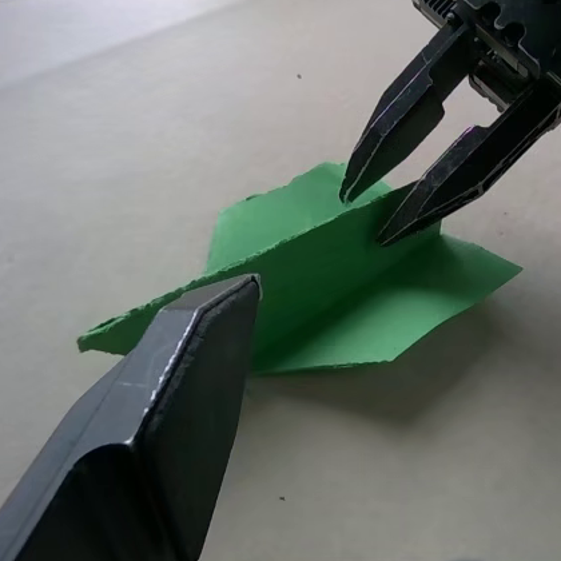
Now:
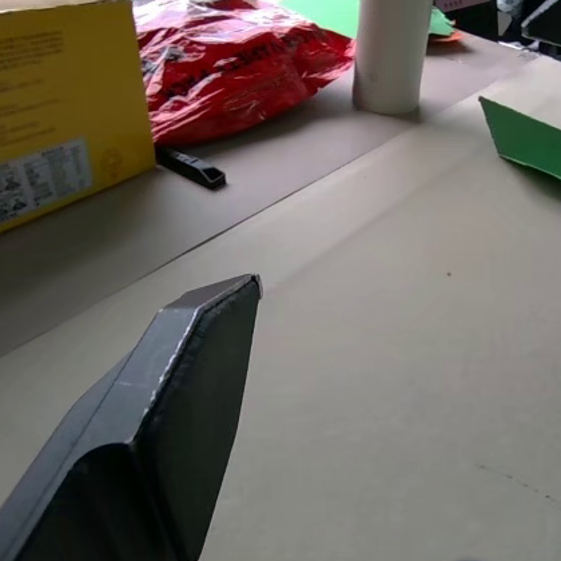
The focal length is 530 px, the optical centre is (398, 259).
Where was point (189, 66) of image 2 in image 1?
out of view
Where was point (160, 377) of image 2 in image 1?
on the gripper
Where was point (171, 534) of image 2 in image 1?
on the gripper
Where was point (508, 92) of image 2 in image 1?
out of view
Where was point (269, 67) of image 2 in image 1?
out of view
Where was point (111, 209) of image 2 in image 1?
out of view
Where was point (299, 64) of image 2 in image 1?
out of view
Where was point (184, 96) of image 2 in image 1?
out of view
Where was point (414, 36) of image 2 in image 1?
out of view
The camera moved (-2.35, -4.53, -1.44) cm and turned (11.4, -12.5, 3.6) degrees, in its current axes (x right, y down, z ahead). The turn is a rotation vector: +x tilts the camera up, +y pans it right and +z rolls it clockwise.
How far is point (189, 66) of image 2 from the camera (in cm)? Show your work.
Same point in image 1: out of view, so can't triangulate
Depth by eye ~ 38.6 cm
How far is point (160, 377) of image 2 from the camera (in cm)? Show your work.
Same point in image 1: it moves with the camera, so can't triangulate
Depth by eye ~ 6.5 cm
